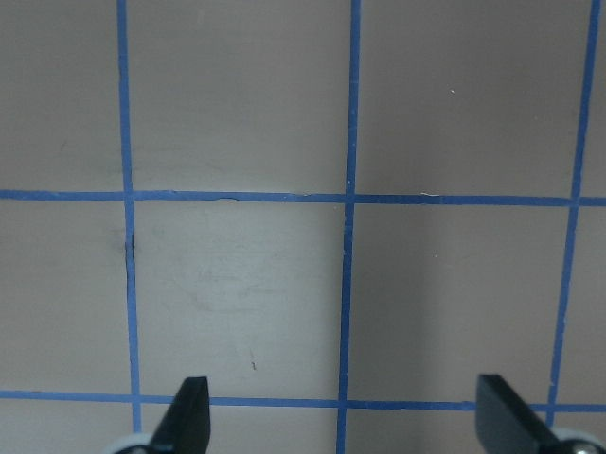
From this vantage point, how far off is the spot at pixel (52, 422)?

Its depth is about 51.4 centimeters.

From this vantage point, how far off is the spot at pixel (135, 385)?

Its depth is about 50.6 centimeters.

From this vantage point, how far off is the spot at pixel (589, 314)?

Its depth is about 48.5 centimeters.

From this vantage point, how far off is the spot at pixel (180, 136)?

Its depth is about 46.5 centimeters.

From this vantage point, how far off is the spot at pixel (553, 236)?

Its depth is about 47.3 centimeters.

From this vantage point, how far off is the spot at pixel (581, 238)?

Its depth is about 47.3 centimeters.

